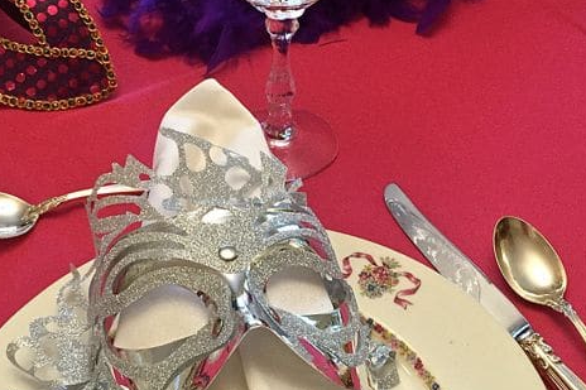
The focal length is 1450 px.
(1) For my depth test, please say which of the spot at (147, 42) and the spot at (403, 301) is the farther object.
Solution: The spot at (147, 42).
(2) camera to the silver glitter masquerade mask at pixel (205, 263) distance pls
Solution: 22.2 inches.
(3) Is the white dinner plate at pixel (387, 298) at a shallower depth than the spot at (494, 27)? Write 1 for yes and 0 for no.
Solution: 1
